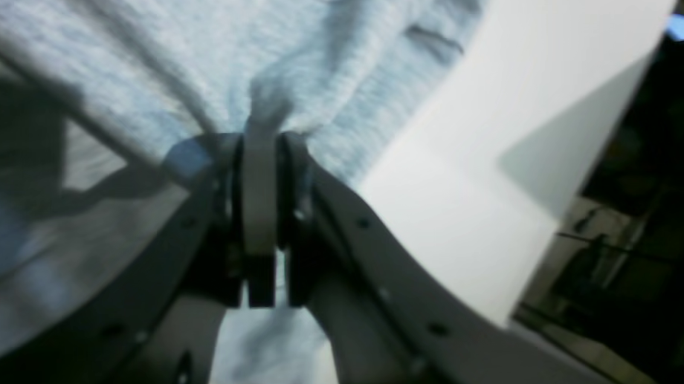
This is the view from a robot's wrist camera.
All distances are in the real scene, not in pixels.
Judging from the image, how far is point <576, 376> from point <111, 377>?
5.9 cm
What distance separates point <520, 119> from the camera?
30.1 cm
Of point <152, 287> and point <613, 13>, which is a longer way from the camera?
Point <613, 13>
